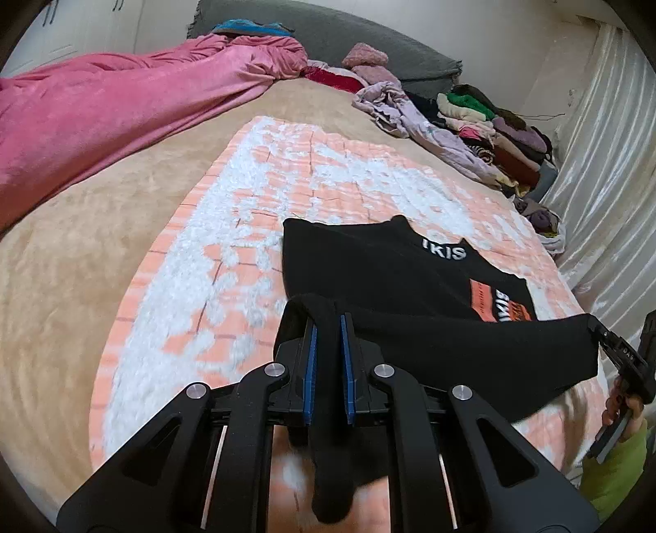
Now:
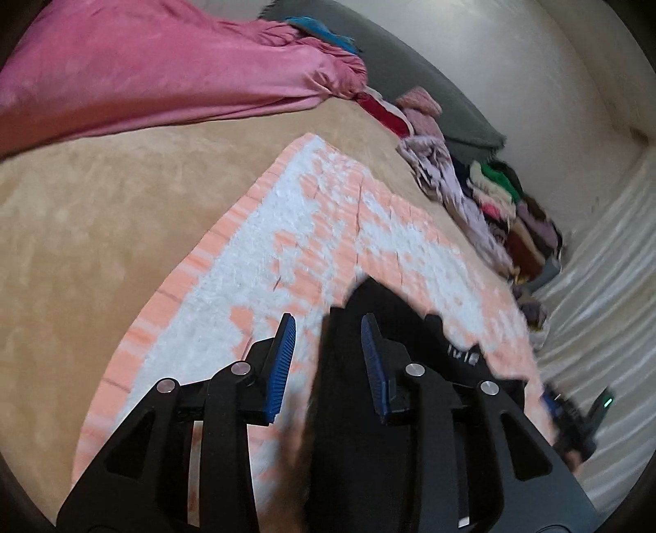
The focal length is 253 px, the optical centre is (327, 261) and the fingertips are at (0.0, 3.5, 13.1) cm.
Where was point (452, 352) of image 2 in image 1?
[429, 245]
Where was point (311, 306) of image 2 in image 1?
[269, 231]
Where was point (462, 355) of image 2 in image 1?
[444, 248]
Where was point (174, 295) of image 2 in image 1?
[160, 251]
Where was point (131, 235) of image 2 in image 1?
[125, 226]
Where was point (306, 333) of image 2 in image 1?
[267, 250]
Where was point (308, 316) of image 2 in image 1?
[267, 238]
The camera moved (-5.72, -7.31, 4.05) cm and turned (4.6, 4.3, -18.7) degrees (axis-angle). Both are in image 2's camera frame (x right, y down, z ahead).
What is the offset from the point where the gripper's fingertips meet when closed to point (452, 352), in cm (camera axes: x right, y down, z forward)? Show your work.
Match in image 1: (429, 245)
Lens distortion: too large to triangulate
Depth by eye: about 28.8 cm
Right of the camera: about 16.4 cm
Down from the camera: about 12.0 cm
Offset = (right, down, depth) - fingertips = (16.4, 12.0, 28.8) - (0.0, 3.5, 13.1) = (16.4, 8.5, 15.7) cm
Between the fingers? no
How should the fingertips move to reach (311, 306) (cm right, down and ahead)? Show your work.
Match in image 1: (269, 231)
Lens distortion: small
With the camera's turn undone = (269, 231) rotated by (-4.6, -4.3, 18.7) degrees = (259, 231)
Parallax in y = 231 - 306 = -75 px
Pixels from centre = 231 - 261 = -30 px
Depth = (focal length * move down - pixels from centre * move ahead) / parallax = (253 * (-7.31) - (-30) * 4.05) / (-75) = (-1849.43 - (-121.5)) / (-75) = -1727.93 / (-75) = 23.0 cm
Right of the camera = (x - centre x) * depth / focal length = (311 - 327) * 23.0 / 253 = -1.5 cm
Down from the camera = (y - centre y) * depth / focal length = (306 - 261) * 23.0 / 253 = 4.1 cm
Offset = (right, down, depth) - fingertips = (-1.5, 4.1, 23.0) - (0.0, 3.5, 13.1) = (-1.5, 0.6, 9.9) cm
Between the fingers? no
